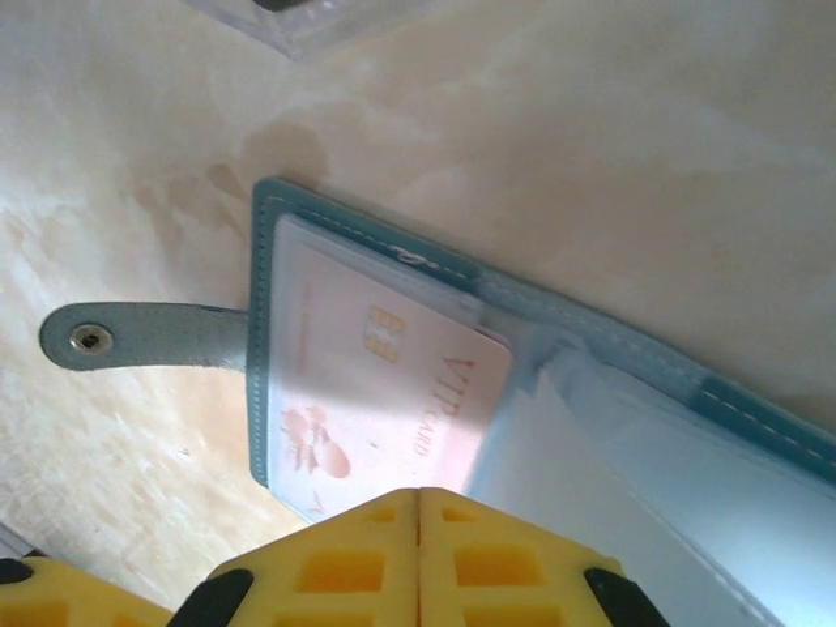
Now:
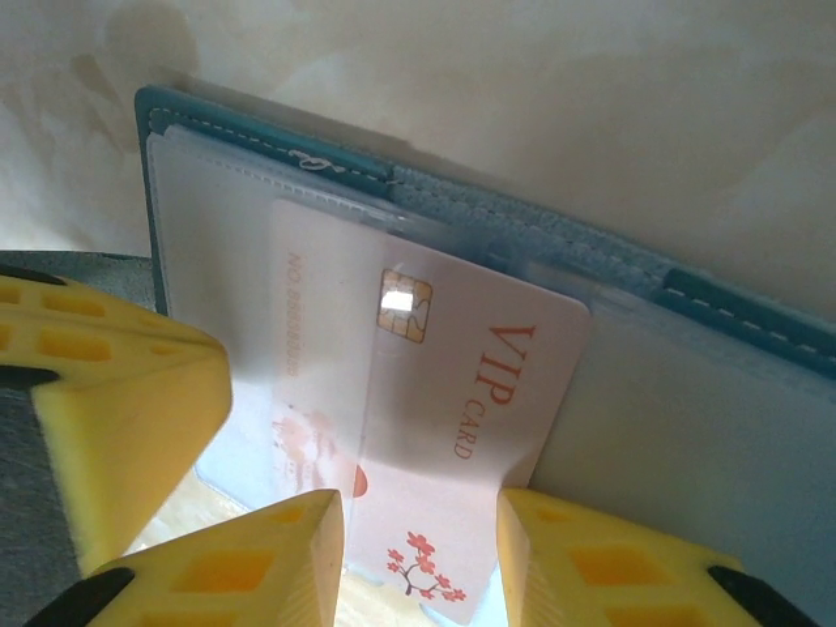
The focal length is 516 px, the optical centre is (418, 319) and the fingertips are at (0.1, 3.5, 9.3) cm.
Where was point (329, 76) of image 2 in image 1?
[448, 183]
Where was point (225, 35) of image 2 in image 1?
[353, 150]
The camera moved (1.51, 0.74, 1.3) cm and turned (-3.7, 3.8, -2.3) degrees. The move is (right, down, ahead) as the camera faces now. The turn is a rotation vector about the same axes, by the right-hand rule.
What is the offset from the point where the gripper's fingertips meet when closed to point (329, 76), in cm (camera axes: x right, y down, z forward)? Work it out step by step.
In image 1: (448, 183)
Lens distortion: small
Corrected for the turn = (448, 183) rotated by (3.7, -3.8, 2.3) degrees = (420, 148)
Shift in x = 420 - 329 = 91 px
Pixels from centre = 420 - 418 = 2 px
Depth = (focal length * move right - pixels from centre * move ahead) / shift = (516 * 1.51 - 2 * 1.3) / 91 = (779.16 - 2.6) / 91 = 776.56 / 91 = 8.5 cm
Right of the camera = (x - centre x) * depth / focal length = (329 - 418) * 8.5 / 516 = -1.5 cm
Down from the camera = (y - centre y) * depth / focal length = (76 - 319) * 8.5 / 516 = -4.0 cm
From the fingertips = (right, down, depth) - fingertips = (-1.5, -4.0, 8.5) - (0.1, 3.5, 9.3) = (-1.6, -7.5, -0.8) cm
Between the fingers? no
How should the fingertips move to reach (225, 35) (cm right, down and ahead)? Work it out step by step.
In image 1: (353, 150)
Lens distortion: small
Corrected for the turn = (353, 150) rotated by (3.7, -3.8, 2.3) degrees = (324, 107)
Shift in x = 324 - 225 = 99 px
Pixels from centre = 324 - 418 = -94 px
Depth = (focal length * move right - pixels from centre * move ahead) / shift = (516 * 1.51 - (-94) * 1.3) / 99 = (779.16 - (-122.2)) / 99 = 901.36 / 99 = 9.1 cm
Right of the camera = (x - centre x) * depth / focal length = (225 - 418) * 9.1 / 516 = -3.4 cm
Down from the camera = (y - centre y) * depth / focal length = (35 - 319) * 9.1 / 516 = -5.0 cm
From the fingertips = (right, down, depth) - fingertips = (-3.4, -5.0, 9.1) - (0.1, 3.5, 9.3) = (-3.5, -8.5, -0.2) cm
Between the fingers? no
